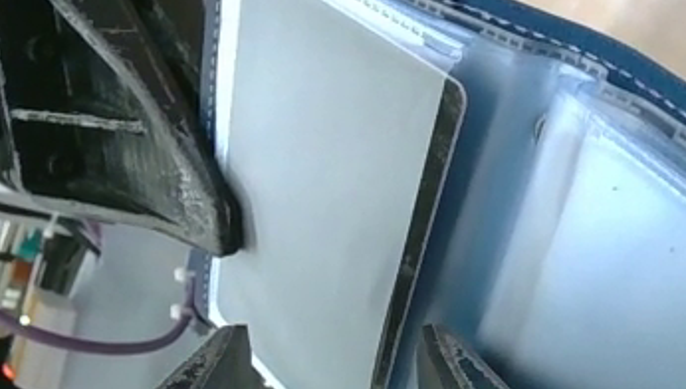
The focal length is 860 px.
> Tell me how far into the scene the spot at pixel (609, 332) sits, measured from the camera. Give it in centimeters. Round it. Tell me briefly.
The camera is 12 cm from the spot at pixel (609, 332).
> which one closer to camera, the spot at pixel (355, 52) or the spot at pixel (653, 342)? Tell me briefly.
The spot at pixel (653, 342) is in front.
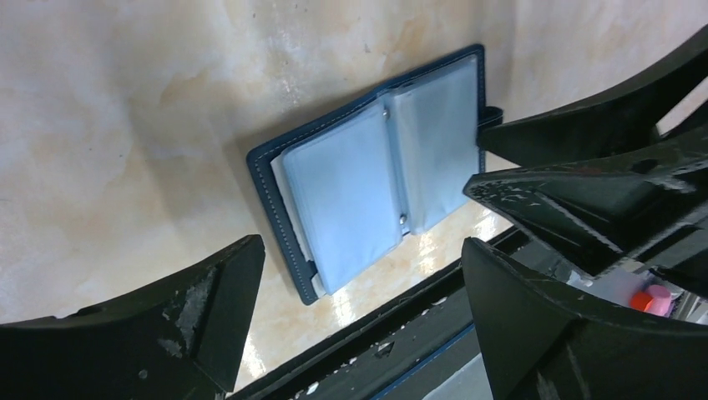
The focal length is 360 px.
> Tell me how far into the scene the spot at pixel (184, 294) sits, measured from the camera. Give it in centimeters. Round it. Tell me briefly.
The camera is 9 cm from the spot at pixel (184, 294).
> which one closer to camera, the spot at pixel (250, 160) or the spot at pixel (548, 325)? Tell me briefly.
The spot at pixel (548, 325) is in front.
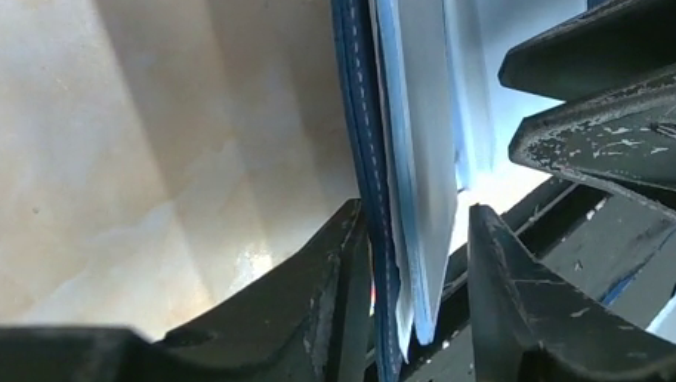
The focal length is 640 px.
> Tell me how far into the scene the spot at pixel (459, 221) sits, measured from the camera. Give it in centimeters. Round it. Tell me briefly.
The camera is 23 cm from the spot at pixel (459, 221).
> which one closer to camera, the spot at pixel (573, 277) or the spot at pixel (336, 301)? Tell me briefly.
The spot at pixel (336, 301) is in front.
